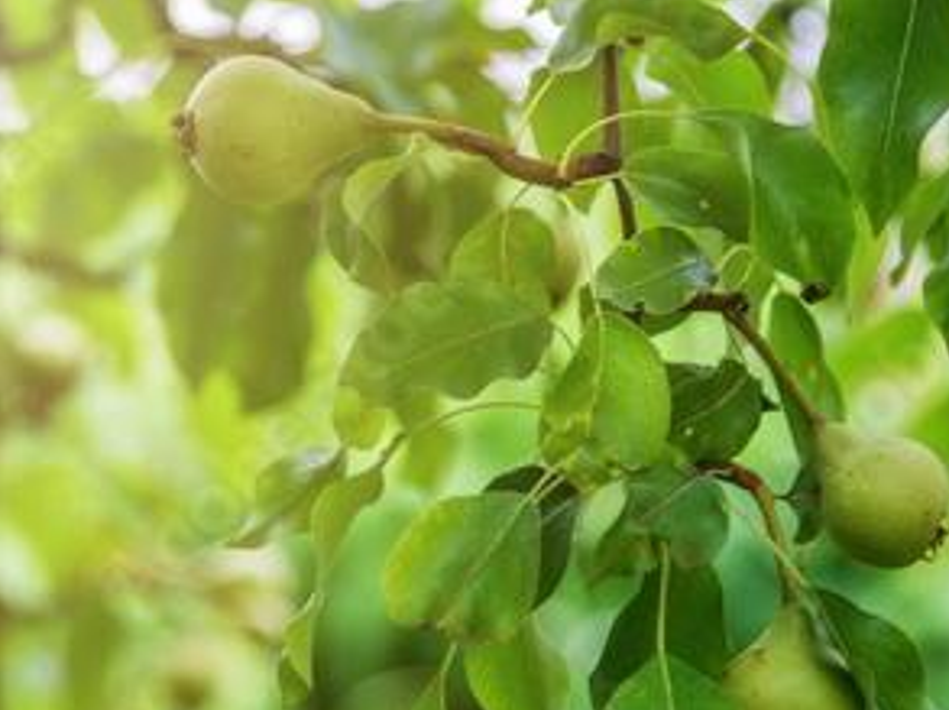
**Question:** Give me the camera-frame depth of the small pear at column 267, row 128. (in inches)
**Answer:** about 22.2 inches

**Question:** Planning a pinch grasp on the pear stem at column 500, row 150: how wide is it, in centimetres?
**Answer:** about 0.6 centimetres

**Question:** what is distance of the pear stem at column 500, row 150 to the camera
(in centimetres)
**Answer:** about 55.5 centimetres

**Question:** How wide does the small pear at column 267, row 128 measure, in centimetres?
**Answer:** about 3.4 centimetres

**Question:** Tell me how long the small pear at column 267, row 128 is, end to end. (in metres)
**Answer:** about 0.048 metres

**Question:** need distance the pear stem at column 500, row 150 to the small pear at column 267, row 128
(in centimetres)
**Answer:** about 5.7 centimetres

